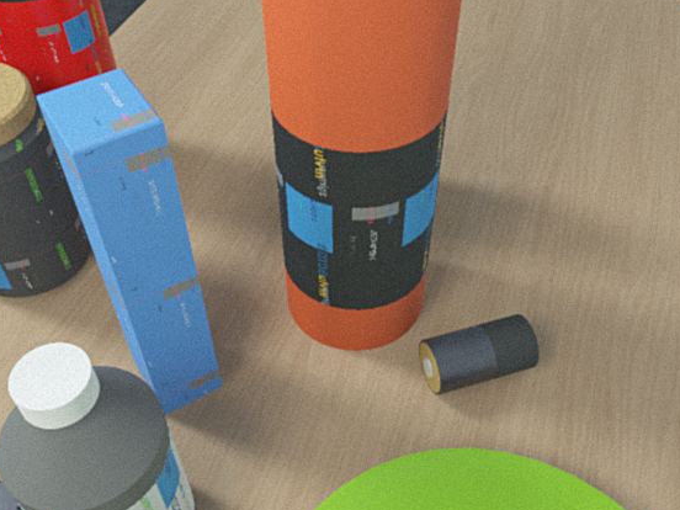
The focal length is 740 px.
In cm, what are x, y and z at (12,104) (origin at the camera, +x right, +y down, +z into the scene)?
(-17.9, -8.3, 40.7)

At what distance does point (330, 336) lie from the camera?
44.9cm

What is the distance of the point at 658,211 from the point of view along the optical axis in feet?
1.765

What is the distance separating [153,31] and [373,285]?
0.422 metres

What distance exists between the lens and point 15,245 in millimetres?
444

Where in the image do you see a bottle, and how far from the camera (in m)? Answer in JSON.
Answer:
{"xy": [96, 471], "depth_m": 0.282}

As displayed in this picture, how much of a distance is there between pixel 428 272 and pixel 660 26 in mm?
388

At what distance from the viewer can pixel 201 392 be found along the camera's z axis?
1.404 feet

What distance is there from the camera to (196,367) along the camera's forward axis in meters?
0.410

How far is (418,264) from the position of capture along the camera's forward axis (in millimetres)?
422

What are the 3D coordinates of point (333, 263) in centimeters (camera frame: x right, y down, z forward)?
(-0.4, 0.4, 39.9)

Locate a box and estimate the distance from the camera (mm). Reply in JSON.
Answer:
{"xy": [136, 229], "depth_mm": 323}

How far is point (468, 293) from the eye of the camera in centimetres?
48.6

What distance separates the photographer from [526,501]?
0.373 metres
